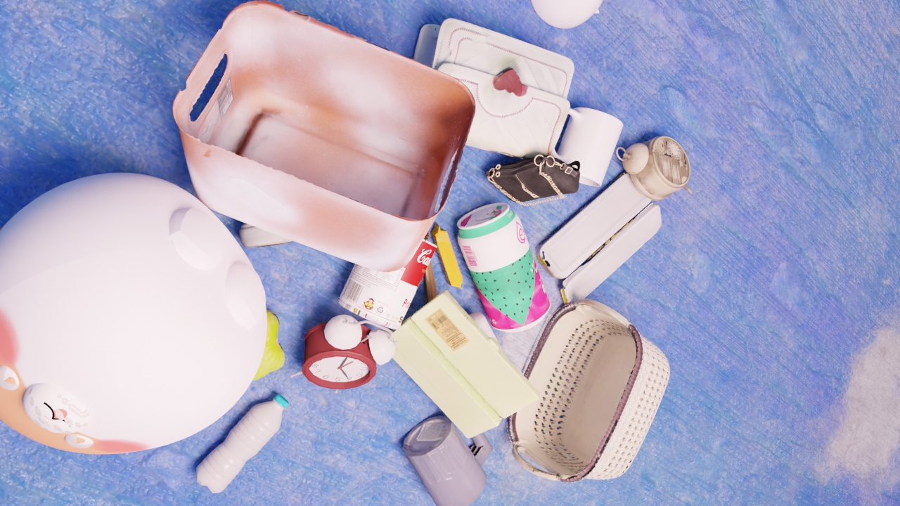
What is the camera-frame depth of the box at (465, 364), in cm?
84.1
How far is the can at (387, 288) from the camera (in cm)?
81.6
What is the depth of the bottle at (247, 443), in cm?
80.2
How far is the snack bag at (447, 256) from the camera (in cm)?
87.9
